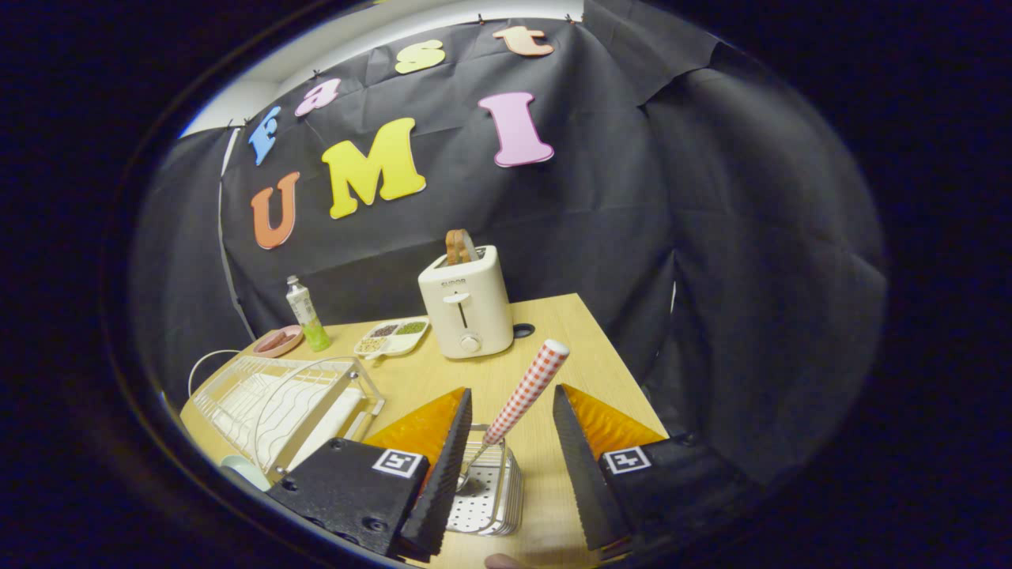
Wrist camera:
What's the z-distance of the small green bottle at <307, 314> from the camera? 0.469 meters
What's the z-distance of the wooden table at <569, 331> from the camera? 0.474 meters
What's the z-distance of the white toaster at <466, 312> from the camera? 0.384 meters
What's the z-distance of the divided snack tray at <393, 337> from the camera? 0.516 meters
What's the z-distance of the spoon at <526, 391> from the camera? 0.117 meters
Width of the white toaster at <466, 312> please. 0.133 meters
